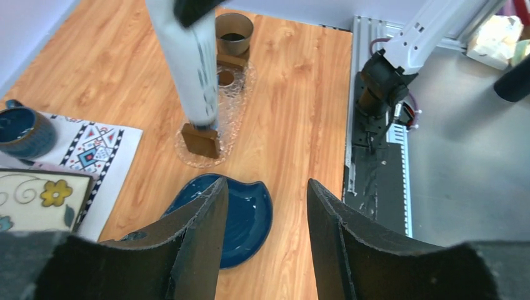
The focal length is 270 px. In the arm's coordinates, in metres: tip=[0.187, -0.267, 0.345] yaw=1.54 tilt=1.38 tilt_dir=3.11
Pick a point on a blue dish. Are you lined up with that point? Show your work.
Blue dish: pixel (249, 219)
Where the gripper would land if it went straight down: (261, 259)
Error right in the image: about -0.022 m
Error up in the image: about 0.059 m
Image right, in the arm's axes = (cos(yaw), sin(yaw)) = (cos(1.54), sin(1.54)) = (0.031, 1.000)
Image up, in the arm's axes = (-sin(yaw), cos(yaw)) = (-1.000, 0.031)
Move = error right * image right + error up * image up = -0.022 * (0.031, 1.000) + 0.059 * (-1.000, 0.031) = (-0.060, -0.020) m
New position = tip + move = (0.187, -0.267) + (-0.060, -0.020) = (0.127, -0.287) m
Distance to move = sqrt((-0.060)^2 + (-0.020)^2) = 0.063 m
Lined up (within 0.02 m)? 0.063 >= 0.02, so no
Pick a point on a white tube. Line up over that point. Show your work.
White tube: pixel (188, 44)
Where the gripper would land if it went straight down: (261, 259)
Error right in the image: about -0.053 m
Error up in the image: about 0.088 m
Image right, in the arm's axes = (cos(yaw), sin(yaw)) = (cos(1.54), sin(1.54)) = (0.031, 1.000)
Image up, in the arm's axes = (-sin(yaw), cos(yaw)) = (-1.000, 0.031)
Move = error right * image right + error up * image up = -0.053 * (0.031, 1.000) + 0.088 * (-1.000, 0.031) = (-0.090, -0.050) m
New position = tip + move = (0.187, -0.267) + (-0.090, -0.050) = (0.097, -0.317) m
Distance to move = sqrt((-0.090)^2 + (-0.050)^2) = 0.103 m
Lined up to begin with (within 0.02 m)? 0.103 >= 0.02, so no
